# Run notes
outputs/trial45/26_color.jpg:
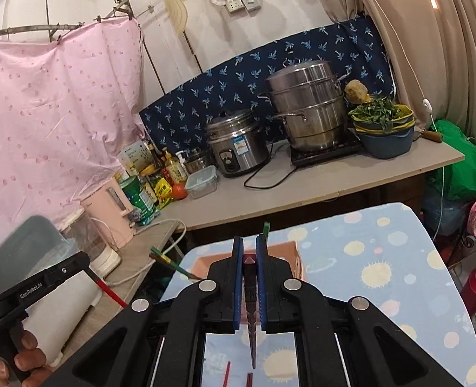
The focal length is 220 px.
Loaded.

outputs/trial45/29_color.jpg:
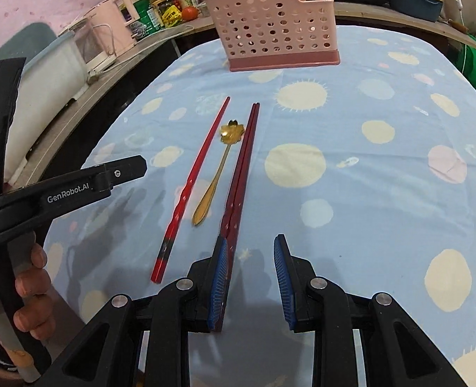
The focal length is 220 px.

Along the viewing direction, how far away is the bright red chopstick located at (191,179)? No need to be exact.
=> 0.21 metres
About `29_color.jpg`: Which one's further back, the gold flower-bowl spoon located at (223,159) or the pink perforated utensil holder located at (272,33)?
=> the pink perforated utensil holder
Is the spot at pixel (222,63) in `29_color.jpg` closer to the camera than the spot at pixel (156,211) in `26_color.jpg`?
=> yes
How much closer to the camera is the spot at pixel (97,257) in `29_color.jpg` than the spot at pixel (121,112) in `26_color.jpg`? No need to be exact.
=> 0.86 metres
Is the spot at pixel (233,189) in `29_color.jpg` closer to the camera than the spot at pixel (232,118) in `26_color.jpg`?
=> yes
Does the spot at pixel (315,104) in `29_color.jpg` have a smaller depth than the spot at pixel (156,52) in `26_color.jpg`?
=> yes
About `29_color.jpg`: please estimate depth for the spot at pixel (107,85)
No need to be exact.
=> 0.38 metres
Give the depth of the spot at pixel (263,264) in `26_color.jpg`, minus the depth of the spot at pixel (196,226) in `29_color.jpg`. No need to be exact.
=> -0.08 metres
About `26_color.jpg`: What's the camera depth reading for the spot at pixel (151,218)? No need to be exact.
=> 0.93 metres
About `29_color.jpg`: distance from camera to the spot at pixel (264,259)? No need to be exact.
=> 0.15 metres
